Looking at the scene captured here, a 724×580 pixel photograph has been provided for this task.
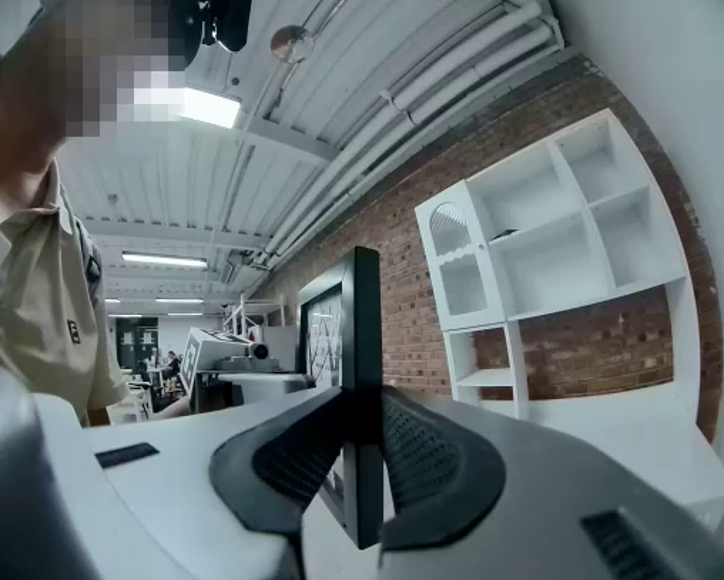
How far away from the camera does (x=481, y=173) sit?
0.821 metres

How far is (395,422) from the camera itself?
0.309 feet

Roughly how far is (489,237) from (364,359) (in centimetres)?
99.8

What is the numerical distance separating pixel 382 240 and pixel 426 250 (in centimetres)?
72.9

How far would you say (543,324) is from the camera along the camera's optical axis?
0.884 meters

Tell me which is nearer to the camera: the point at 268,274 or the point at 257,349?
the point at 257,349

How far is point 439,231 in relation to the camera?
100.4cm

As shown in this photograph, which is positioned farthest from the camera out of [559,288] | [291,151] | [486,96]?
[291,151]

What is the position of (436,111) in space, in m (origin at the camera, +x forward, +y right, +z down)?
(1.105, 0.490, -1.153)

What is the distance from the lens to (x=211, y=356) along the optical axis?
19.6 cm

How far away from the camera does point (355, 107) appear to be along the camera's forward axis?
1342 mm

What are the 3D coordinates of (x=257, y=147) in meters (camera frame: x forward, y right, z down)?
(1.537, -0.909, -1.229)

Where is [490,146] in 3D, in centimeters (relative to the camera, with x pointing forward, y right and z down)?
(103.7, 78.7, -86.7)

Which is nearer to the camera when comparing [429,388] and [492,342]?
[492,342]

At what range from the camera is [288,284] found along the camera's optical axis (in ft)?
10.415

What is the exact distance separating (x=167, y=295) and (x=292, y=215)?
12.002ft

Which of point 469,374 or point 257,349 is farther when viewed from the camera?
point 469,374

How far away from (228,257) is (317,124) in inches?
110.45

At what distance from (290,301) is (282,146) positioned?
2195mm

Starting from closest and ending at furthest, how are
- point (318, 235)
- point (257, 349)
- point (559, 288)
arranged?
point (257, 349) → point (559, 288) → point (318, 235)

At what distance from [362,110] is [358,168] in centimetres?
48.2

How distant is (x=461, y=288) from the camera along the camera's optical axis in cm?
93.0

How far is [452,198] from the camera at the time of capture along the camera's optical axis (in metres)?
0.927
